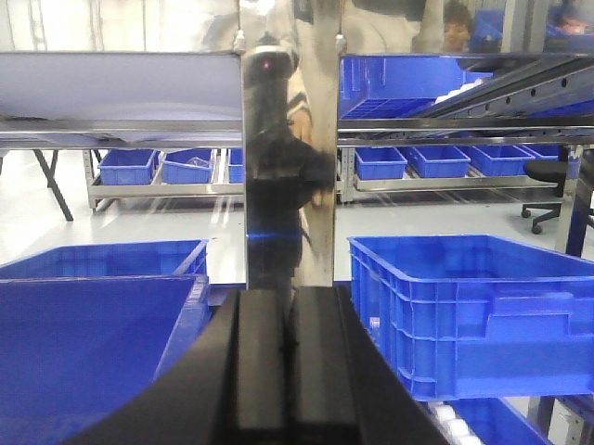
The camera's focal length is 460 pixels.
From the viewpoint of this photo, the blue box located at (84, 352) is 514 mm away.
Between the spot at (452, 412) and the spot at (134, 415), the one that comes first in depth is the spot at (134, 415).
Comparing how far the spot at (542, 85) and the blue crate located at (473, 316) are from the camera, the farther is the blue crate located at (473, 316).
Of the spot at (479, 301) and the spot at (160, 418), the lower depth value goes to the spot at (160, 418).
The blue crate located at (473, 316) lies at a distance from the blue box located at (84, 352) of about 458 mm.
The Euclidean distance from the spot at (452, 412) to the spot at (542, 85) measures 417 mm.
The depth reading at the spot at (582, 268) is 680 mm.
